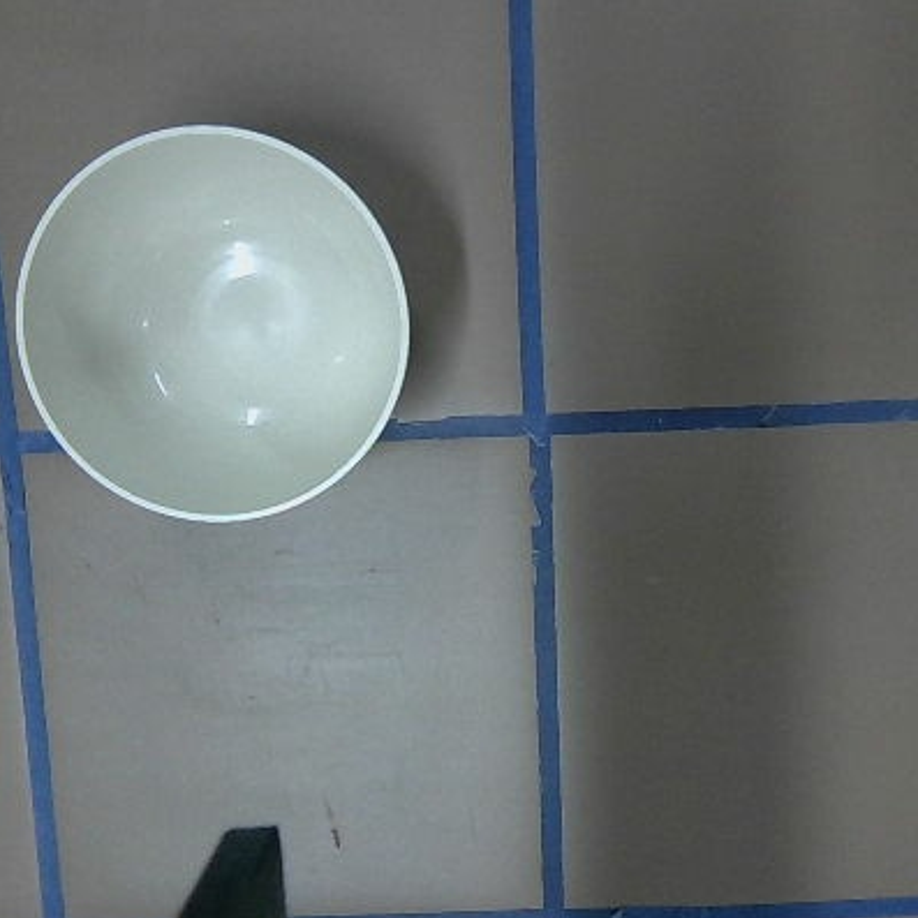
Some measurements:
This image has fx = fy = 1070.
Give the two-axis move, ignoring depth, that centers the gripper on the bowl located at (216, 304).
The in-plane displacement between the gripper axis and the bowl located at (216, 304) amounts to 151 millimetres left and 90 millimetres up.
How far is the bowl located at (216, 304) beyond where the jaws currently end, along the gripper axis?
In the pointing direction, the distance still to close between the jaws and the bowl located at (216, 304) is 327 millimetres.
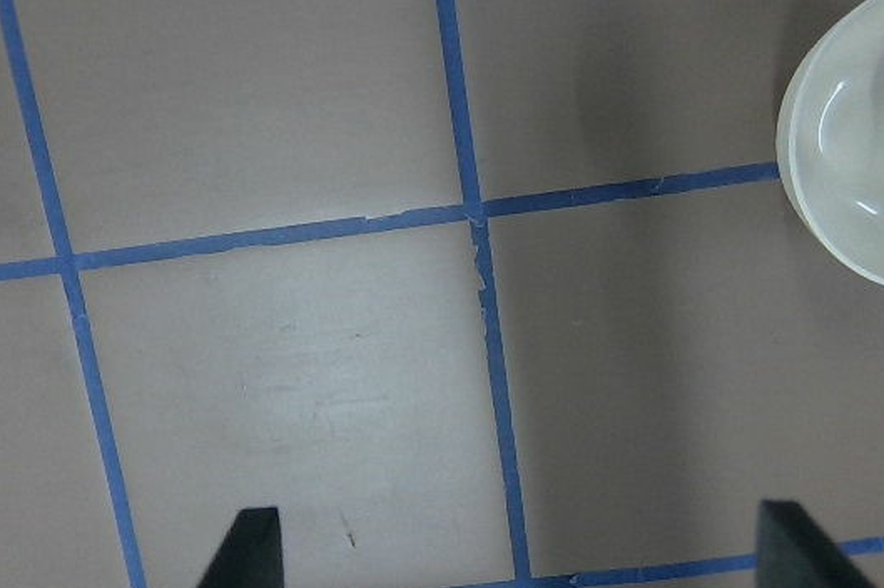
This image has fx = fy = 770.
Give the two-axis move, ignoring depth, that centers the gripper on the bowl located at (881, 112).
The in-plane displacement between the gripper axis and the bowl located at (881, 112) amounts to 221 millimetres right and 98 millimetres up.
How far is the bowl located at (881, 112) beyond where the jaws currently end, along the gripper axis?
In the pointing direction, the distance still to close between the jaws and the bowl located at (881, 112) is 281 millimetres.
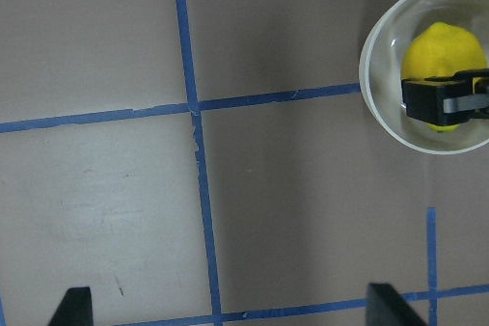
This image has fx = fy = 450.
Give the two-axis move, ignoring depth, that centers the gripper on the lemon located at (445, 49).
The in-plane displacement between the gripper axis and the lemon located at (445, 49) amounts to 205 millimetres right and 104 millimetres up.
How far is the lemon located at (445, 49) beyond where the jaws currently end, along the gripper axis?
In the pointing direction, the distance still to close between the jaws and the lemon located at (445, 49) is 242 millimetres.
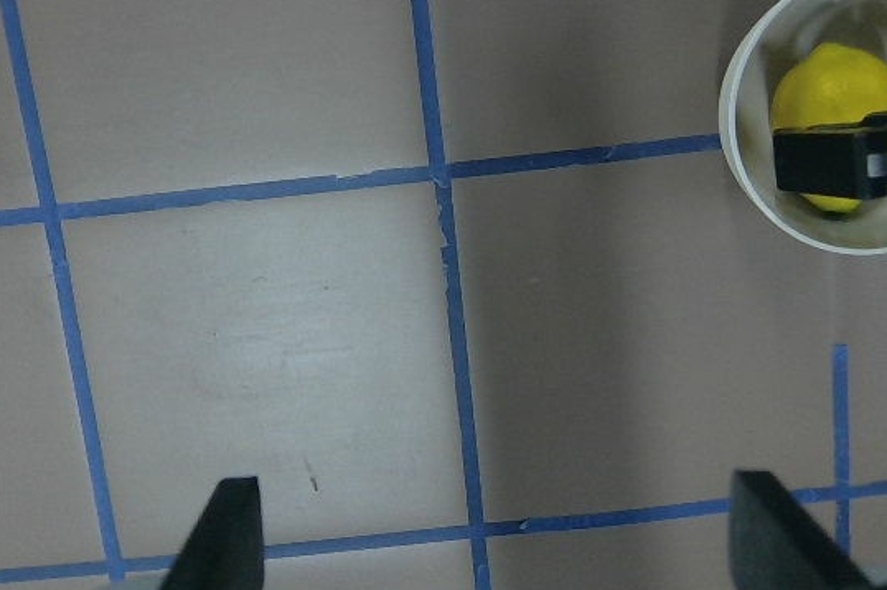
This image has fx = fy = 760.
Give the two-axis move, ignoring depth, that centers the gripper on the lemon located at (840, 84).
The in-plane displacement between the gripper axis and the lemon located at (840, 84) amounts to 201 millimetres right and 98 millimetres up.
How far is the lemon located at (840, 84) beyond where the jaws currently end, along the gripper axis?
In the pointing direction, the distance still to close between the jaws and the lemon located at (840, 84) is 257 millimetres.
